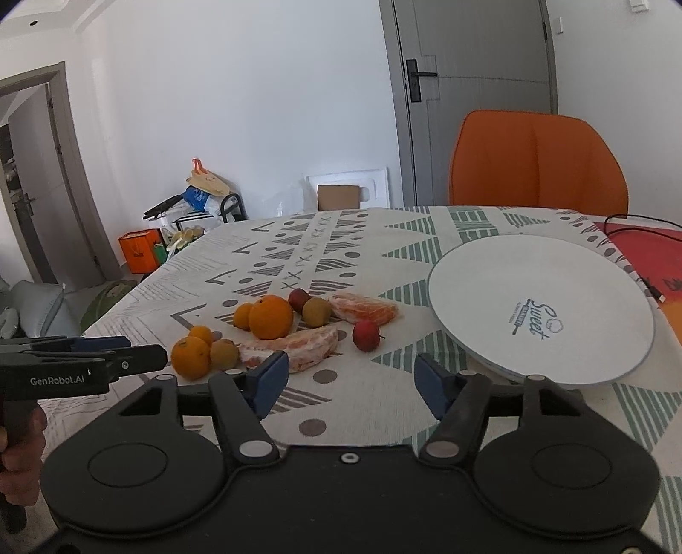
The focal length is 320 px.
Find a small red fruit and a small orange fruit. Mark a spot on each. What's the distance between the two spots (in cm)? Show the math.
Small red fruit: pixel (365, 331), depth ≈ 24.5 cm
Small orange fruit: pixel (271, 316), depth ≈ 26.5 cm
Difference in the image plane ≈ 8.0 cm
Depth difference = 26.5 − 24.5 = 2.0 cm
Straight-line distance = √(difference in the image plane² + depth difference²) = √(8.0² + 2.0²) = 8.2 cm
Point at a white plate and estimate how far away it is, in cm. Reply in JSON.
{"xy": [529, 304], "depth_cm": 25.7}
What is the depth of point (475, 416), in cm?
6.7
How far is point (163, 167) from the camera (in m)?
1.82
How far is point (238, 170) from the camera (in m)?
1.77
